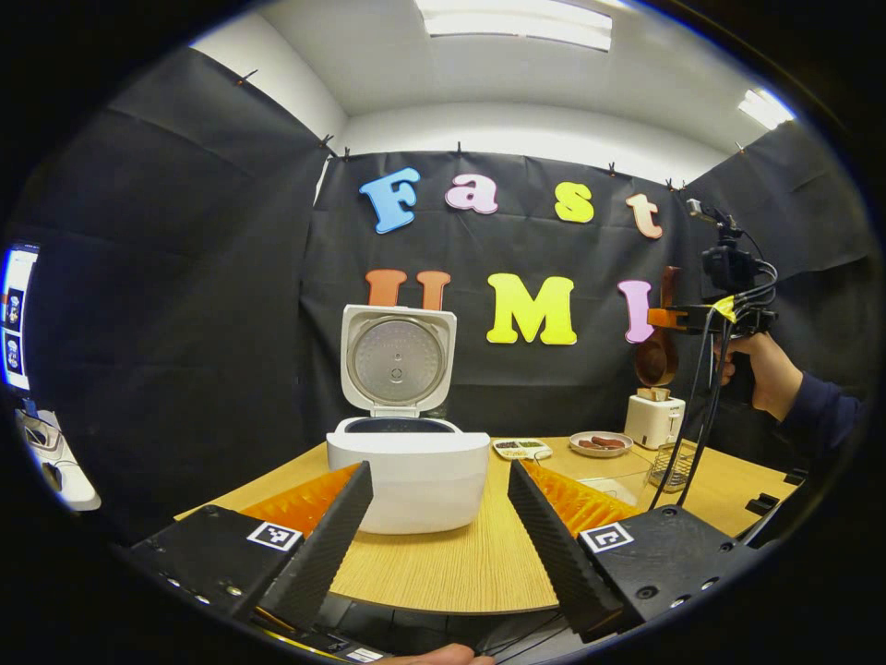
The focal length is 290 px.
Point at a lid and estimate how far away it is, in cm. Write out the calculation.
Position in the image: (394, 338)
Edges: (341, 359), (451, 363)
Size in pixels = √((451 − 341)² + (363 − 359)²) = 110 px
Actual size ≈ 22.0 cm
Distance = focal length × actual size / size in pixels = 290 × 22.0 / 110 = 58.0 cm
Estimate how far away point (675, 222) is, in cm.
94.8
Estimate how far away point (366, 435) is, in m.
0.332
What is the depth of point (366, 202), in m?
1.051
